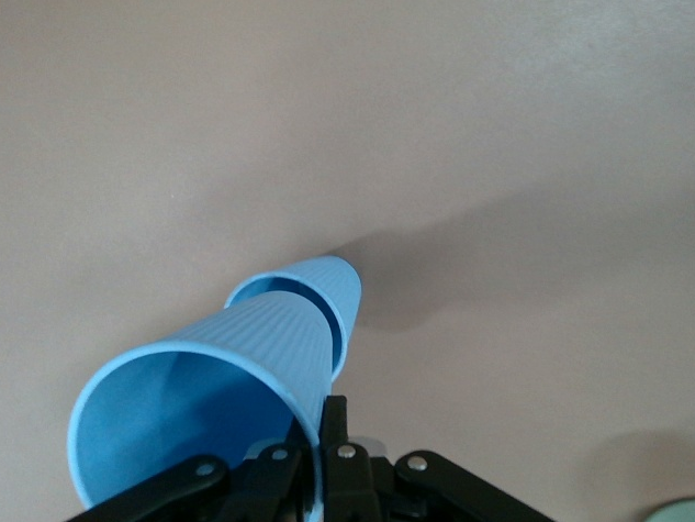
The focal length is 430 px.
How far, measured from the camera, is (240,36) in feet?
1.03

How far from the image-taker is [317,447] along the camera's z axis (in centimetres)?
12.4

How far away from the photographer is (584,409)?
32.8 cm

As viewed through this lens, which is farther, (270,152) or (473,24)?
(270,152)

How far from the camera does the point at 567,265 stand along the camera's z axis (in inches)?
11.99

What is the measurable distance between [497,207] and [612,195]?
7.5cm

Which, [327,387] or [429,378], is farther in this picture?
[429,378]

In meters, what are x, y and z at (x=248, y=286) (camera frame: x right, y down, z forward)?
(-0.068, 0.018, 0.295)

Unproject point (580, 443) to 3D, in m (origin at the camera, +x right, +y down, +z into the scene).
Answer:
(0.187, 0.147, 0.336)

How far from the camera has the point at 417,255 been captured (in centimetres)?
32.8

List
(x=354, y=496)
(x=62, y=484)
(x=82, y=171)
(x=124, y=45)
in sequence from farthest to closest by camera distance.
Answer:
1. (x=62, y=484)
2. (x=82, y=171)
3. (x=124, y=45)
4. (x=354, y=496)

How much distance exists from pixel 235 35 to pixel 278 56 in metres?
0.04

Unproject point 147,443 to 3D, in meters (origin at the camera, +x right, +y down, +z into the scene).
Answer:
(-0.075, 0.068, 0.158)

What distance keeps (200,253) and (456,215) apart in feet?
0.70

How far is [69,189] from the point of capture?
377 mm

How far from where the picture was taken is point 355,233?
334 millimetres

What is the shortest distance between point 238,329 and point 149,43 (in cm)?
29.2

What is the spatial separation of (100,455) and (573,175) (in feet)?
1.01

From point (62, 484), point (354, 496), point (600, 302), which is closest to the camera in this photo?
point (354, 496)

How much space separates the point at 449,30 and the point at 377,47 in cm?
5.0

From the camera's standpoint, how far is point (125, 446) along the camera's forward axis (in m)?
0.15

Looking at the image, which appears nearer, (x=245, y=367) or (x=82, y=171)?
(x=245, y=367)

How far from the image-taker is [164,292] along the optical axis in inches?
15.08
